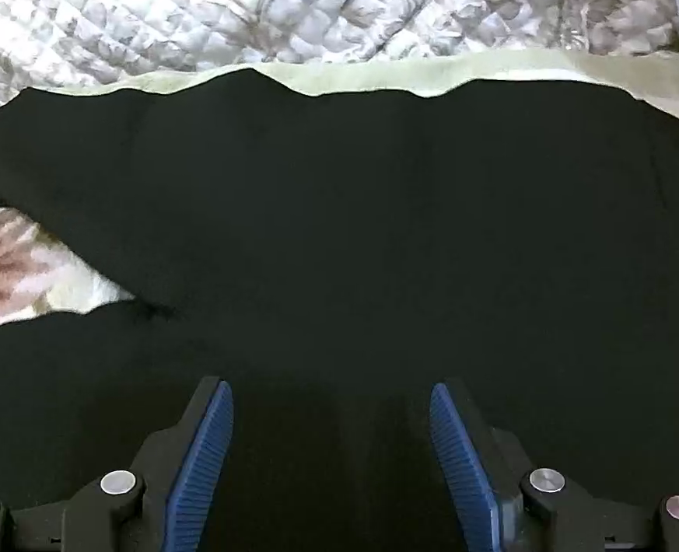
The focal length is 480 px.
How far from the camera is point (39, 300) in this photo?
9.37 inches

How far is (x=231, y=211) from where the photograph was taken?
237 mm

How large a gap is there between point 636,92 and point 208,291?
32.2 cm

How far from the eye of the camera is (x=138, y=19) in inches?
15.20

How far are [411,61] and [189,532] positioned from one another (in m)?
0.365

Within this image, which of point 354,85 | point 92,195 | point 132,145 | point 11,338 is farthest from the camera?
point 354,85

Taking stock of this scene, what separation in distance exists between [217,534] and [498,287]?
0.463ft

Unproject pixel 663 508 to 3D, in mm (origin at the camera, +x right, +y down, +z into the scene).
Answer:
(57, 41, 63)

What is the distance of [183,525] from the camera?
0.239ft

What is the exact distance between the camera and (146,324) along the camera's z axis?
19.8 cm

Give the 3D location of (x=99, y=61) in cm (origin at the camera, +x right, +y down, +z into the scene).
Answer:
(-25.1, -22.5, 42.0)

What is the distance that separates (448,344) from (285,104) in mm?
206

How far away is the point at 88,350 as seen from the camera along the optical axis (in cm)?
19.4

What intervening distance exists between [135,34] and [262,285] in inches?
13.77

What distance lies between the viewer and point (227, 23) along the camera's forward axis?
38.1 cm

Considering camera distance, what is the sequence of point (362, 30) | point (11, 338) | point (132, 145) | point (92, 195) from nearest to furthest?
1. point (11, 338)
2. point (92, 195)
3. point (132, 145)
4. point (362, 30)

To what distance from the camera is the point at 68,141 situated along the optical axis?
0.304m

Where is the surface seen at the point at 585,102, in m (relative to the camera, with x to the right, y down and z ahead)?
(0.144, -0.101, 0.240)

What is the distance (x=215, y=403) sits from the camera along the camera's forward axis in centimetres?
10.4

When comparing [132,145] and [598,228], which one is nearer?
[598,228]

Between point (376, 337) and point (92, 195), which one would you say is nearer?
point (376, 337)

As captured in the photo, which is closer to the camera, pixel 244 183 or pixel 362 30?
pixel 244 183

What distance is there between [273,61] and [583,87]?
0.279 meters
